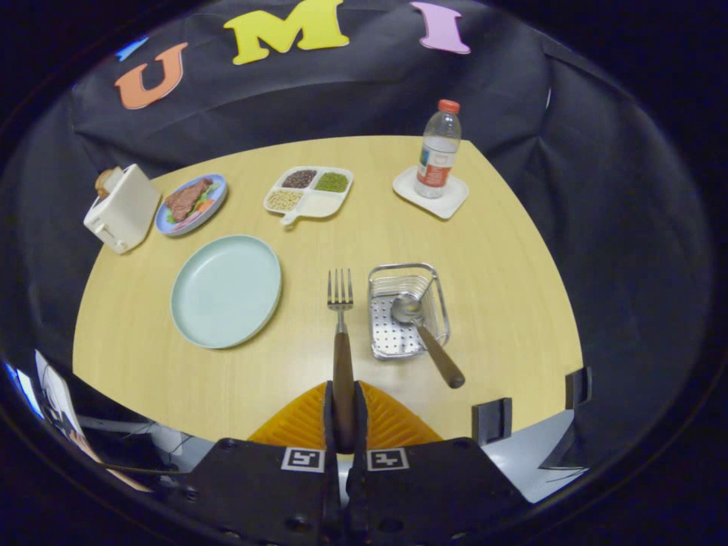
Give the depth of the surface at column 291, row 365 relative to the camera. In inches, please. Around 11.5 inches.
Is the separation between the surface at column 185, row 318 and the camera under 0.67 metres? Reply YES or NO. YES
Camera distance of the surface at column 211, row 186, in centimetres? It's 48.5 centimetres away.
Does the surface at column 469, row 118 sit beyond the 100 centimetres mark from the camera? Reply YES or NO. NO
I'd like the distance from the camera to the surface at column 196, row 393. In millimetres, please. Roughly 258 millimetres.
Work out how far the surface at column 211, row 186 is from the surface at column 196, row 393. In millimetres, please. Around 528 millimetres.
